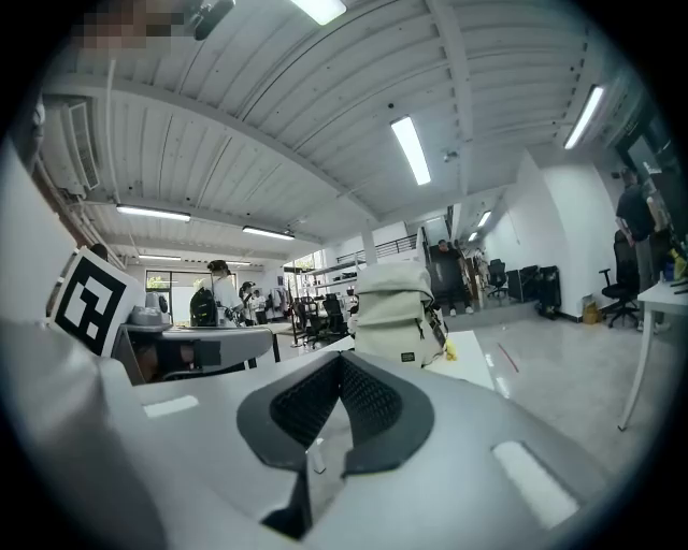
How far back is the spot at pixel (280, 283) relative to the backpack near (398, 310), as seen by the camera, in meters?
4.26 metres
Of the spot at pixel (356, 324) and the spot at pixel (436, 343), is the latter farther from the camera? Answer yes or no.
No
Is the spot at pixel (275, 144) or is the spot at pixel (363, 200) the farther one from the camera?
The spot at pixel (363, 200)
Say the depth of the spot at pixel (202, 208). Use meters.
2.27 metres
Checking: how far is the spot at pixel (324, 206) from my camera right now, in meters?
3.13 metres
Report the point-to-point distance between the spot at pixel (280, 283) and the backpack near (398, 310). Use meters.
4.77 metres
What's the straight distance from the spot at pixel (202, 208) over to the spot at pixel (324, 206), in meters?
2.35 metres
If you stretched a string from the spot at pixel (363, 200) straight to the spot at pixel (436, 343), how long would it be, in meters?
3.13 metres
